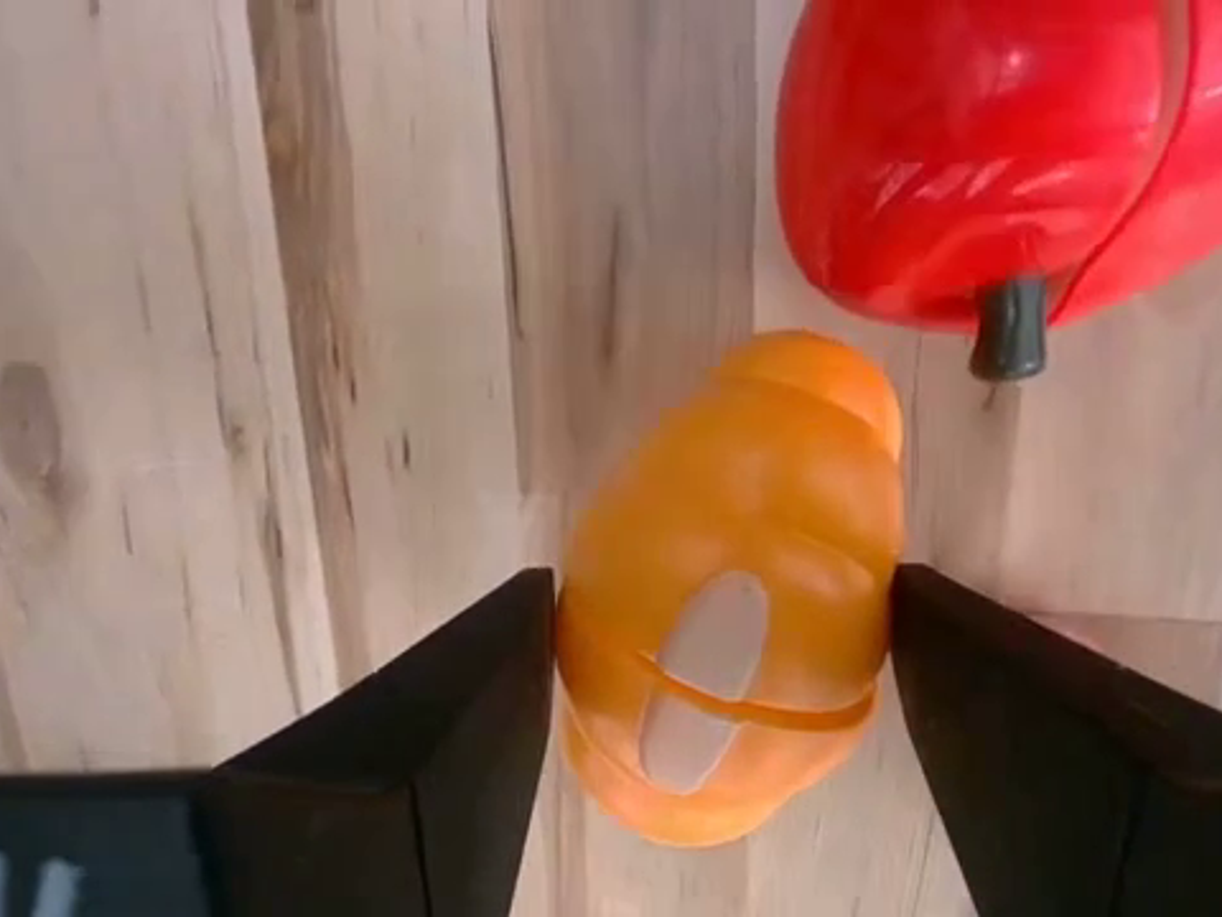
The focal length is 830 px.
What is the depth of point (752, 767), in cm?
9.4
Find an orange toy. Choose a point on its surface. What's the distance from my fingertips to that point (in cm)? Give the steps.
Where the fingertips would meet: pixel (736, 599), depth ≈ 10.9 cm
Orange toy: pixel (721, 632), depth ≈ 8.8 cm
Forward = object depth - fingertip depth = 8.8 - 10.9 = -2.1 cm
Right of the fingertips ≈ -0.4 cm
Down from the fingertips ≈ 0.0 cm
Distance = √(forward² + right² + down²) = √((-2.1)² + (-0.4)² + 0.0²) = 2.1 cm
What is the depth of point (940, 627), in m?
0.089
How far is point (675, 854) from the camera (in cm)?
17.3
